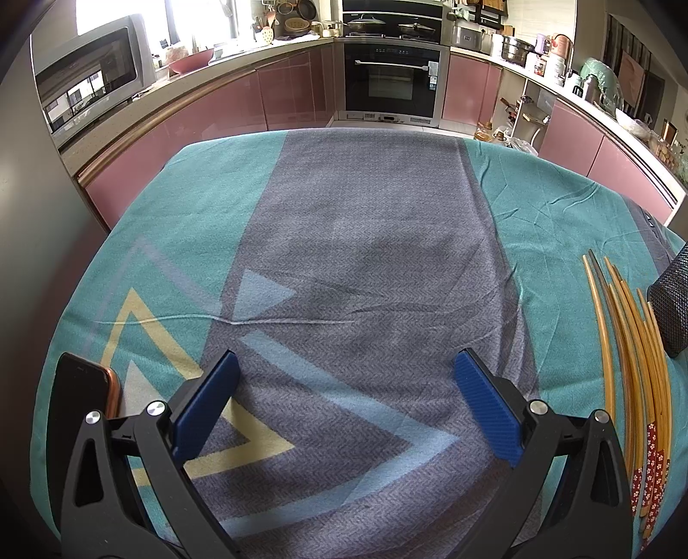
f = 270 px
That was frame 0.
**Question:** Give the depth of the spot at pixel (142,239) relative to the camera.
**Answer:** 20.3 cm

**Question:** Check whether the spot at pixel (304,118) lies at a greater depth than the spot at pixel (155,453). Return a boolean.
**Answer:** true

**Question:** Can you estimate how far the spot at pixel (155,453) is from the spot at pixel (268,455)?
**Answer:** 8.0 cm

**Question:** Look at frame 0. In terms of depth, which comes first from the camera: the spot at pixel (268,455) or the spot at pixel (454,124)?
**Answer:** the spot at pixel (268,455)

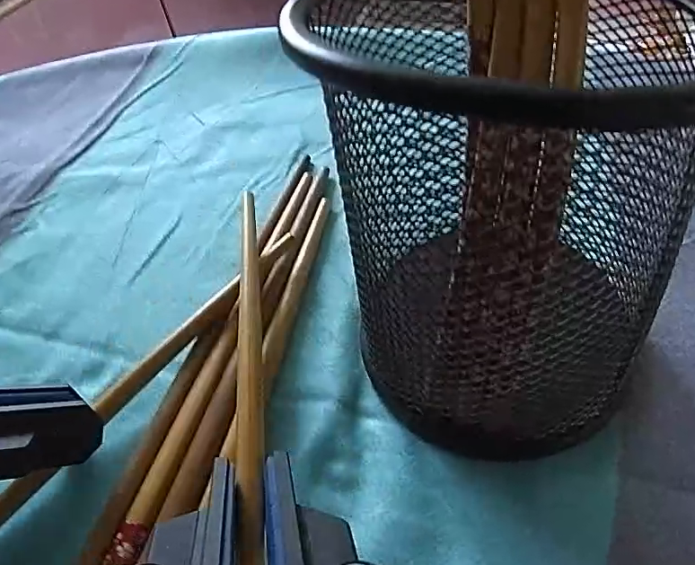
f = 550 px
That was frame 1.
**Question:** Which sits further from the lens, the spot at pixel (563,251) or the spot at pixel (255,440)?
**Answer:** the spot at pixel (255,440)

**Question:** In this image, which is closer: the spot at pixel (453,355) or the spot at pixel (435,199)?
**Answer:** the spot at pixel (435,199)

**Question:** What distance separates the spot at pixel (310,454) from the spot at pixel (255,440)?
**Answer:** 1.8 cm

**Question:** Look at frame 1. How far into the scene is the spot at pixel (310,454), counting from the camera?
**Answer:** 13.5 cm

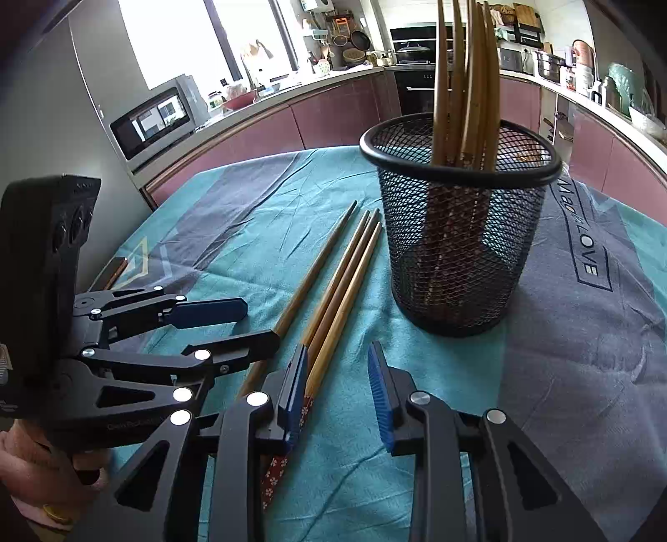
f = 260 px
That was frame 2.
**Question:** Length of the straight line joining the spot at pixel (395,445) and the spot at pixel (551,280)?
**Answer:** 15.4 cm

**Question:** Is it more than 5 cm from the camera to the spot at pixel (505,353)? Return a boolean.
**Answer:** true

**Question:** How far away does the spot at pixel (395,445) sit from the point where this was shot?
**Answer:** 6.6 cm

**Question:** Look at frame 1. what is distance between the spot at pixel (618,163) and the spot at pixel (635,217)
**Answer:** 1.3 cm

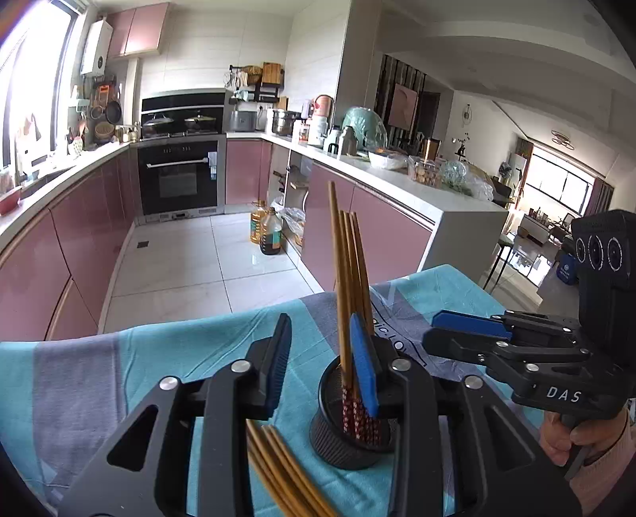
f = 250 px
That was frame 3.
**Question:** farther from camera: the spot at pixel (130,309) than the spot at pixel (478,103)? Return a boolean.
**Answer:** false

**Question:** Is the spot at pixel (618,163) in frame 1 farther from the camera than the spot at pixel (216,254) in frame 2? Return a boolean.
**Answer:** false

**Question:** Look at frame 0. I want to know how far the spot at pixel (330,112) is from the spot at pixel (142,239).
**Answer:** 203.7 cm

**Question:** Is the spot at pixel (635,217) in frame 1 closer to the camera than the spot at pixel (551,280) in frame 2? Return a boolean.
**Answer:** true

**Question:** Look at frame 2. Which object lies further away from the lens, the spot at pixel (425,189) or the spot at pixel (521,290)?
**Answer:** the spot at pixel (521,290)

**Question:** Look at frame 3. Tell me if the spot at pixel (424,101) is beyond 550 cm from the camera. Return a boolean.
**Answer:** false

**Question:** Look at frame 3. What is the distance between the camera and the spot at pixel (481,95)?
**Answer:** 282.6 cm

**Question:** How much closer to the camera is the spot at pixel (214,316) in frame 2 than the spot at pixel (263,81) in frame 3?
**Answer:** 188.8 cm

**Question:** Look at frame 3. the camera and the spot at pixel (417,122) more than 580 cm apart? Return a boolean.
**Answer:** false

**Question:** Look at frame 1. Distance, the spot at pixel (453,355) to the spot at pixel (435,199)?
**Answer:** 3.8 cm

